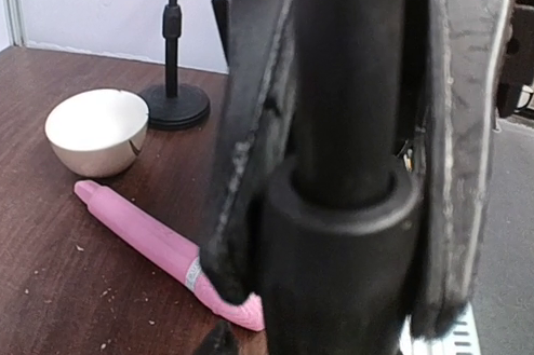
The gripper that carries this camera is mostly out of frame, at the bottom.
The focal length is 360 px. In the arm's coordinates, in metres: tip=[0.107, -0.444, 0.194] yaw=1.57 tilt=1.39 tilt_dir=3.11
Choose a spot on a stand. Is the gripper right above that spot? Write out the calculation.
Stand: pixel (179, 107)
Going straight down, the gripper lands: below the picture
Gap right in the picture ≈ -0.136 m
Gap up in the picture ≈ 0.371 m
Picture right, in the arm's axes = (cos(yaw), sin(yaw)) = (cos(1.57), sin(1.57)) = (0.001, 1.000)
Picture up, in the arm's axes = (-sin(yaw), cos(yaw)) = (-1.000, 0.001)
Move = gap right · picture right + gap up · picture up = -0.136 · (0.001, 1.000) + 0.371 · (-1.000, 0.001) = (-0.371, -0.136) m
New position = tip + move = (0.107, -0.444) + (-0.371, -0.136) = (-0.264, -0.580) m
Length of the move = √((-0.371)² + (-0.136)²) = 0.395 m
Lined up (within 0.02 m)? 0.395 ≥ 0.02, so no
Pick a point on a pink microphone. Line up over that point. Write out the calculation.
Pink microphone: pixel (160, 244)
Going straight down, the gripper lands: below the picture
Gap right in the picture ≈ -0.093 m
Gap up in the picture ≈ 0.139 m
Picture right, in the arm's axes = (cos(yaw), sin(yaw)) = (cos(1.57), sin(1.57)) = (0.001, 1.000)
Picture up, in the arm's axes = (-sin(yaw), cos(yaw)) = (-1.000, 0.001)
Move = gap right · picture right + gap up · picture up = -0.093 · (0.001, 1.000) + 0.139 · (-1.000, 0.001) = (-0.139, -0.093) m
New position = tip + move = (0.107, -0.444) + (-0.139, -0.093) = (-0.032, -0.537) m
Length of the move = √((-0.139)² + (-0.093)²) = 0.167 m
Lined up before moving (within 0.02 m)? 0.167 ≥ 0.02, so no
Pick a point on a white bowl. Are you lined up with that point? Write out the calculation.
White bowl: pixel (95, 131)
Going straight down, the gripper lands: below the picture
Gap right in the picture ≈ -0.217 m
Gap up in the picture ≈ 0.280 m
Picture right, in the arm's axes = (cos(yaw), sin(yaw)) = (cos(1.57), sin(1.57)) = (0.001, 1.000)
Picture up, in the arm's axes = (-sin(yaw), cos(yaw)) = (-1.000, 0.001)
Move = gap right · picture right + gap up · picture up = -0.217 · (0.001, 1.000) + 0.280 · (-1.000, 0.001) = (-0.280, -0.217) m
New position = tip + move = (0.107, -0.444) + (-0.280, -0.217) = (-0.173, -0.661) m
Length of the move = √((-0.280)² + (-0.217)²) = 0.354 m
Lined up (within 0.02 m)? 0.354 ≥ 0.02, so no
